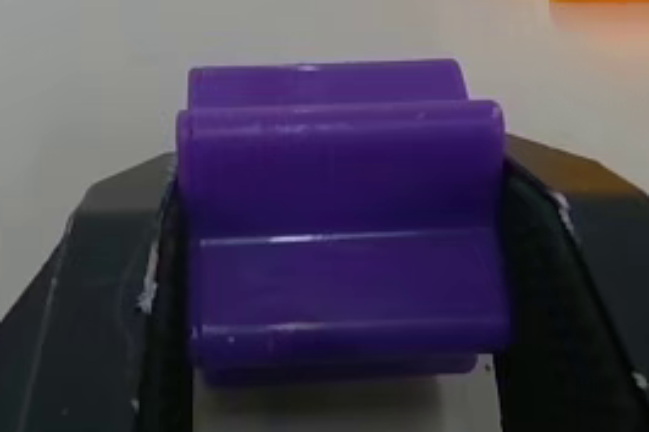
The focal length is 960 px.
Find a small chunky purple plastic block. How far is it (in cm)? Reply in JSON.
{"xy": [337, 184], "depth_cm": 8.5}
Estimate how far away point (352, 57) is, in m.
0.13
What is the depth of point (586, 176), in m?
0.08
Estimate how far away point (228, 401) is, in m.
0.10
